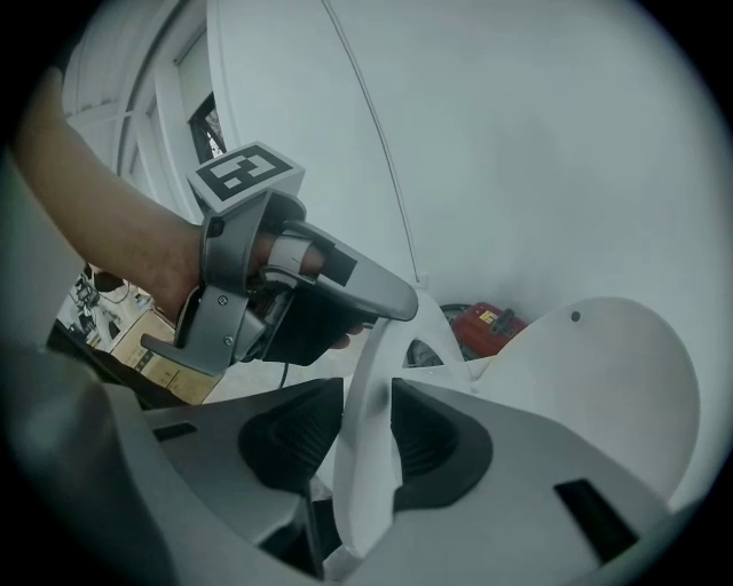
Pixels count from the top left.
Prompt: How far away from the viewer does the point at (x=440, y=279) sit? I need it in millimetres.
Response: Close to 799mm.

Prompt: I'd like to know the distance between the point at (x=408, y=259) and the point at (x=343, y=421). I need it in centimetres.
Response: Close to 74.9cm.

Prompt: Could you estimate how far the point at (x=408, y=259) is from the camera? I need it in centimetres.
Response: The point at (x=408, y=259) sits about 77.5cm away.

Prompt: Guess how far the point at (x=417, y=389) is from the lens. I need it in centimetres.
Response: Roughly 8.5cm.

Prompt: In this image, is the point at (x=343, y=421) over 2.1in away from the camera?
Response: Yes.

